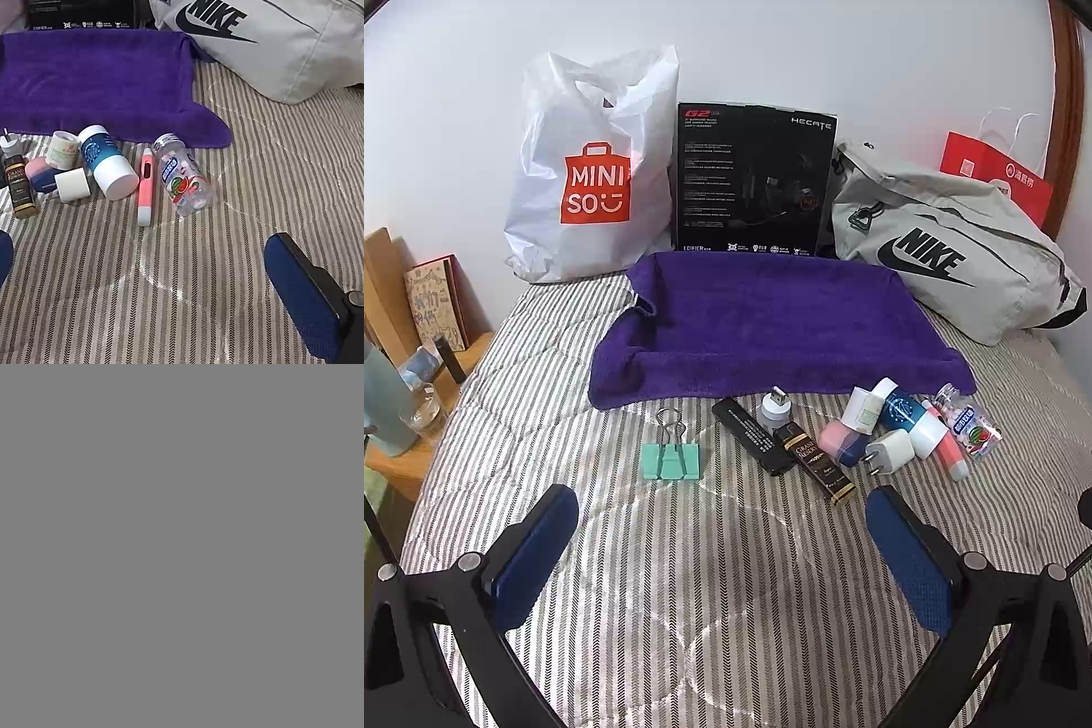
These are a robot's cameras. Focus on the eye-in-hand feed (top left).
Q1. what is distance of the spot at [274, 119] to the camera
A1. That's 37.2 cm.

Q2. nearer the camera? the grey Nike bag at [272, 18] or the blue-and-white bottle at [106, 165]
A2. The closer one is the blue-and-white bottle.

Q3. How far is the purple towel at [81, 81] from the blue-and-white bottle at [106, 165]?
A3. They're about 18.5 cm apart.

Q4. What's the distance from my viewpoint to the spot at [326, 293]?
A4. Roughly 7.7 cm.

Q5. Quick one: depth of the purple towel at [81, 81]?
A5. 37.7 cm from the camera.

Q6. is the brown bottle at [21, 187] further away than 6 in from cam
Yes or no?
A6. Yes

